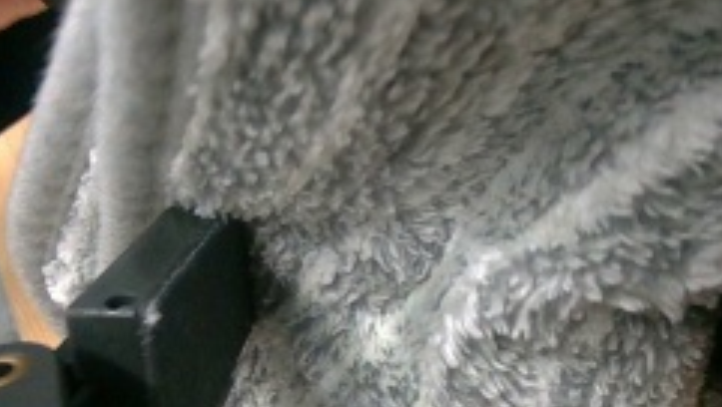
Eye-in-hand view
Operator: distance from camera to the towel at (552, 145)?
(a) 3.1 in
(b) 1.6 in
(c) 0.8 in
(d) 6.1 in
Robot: (a) 3.1 in
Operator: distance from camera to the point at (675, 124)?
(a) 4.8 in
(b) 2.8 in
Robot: (b) 2.8 in
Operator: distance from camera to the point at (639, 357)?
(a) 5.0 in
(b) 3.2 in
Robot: (b) 3.2 in
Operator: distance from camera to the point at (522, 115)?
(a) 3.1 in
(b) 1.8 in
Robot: (a) 3.1 in
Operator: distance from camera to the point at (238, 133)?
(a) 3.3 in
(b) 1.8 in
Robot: (a) 3.3 in
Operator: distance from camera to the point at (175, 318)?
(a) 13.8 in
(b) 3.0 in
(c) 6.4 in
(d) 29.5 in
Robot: (b) 3.0 in
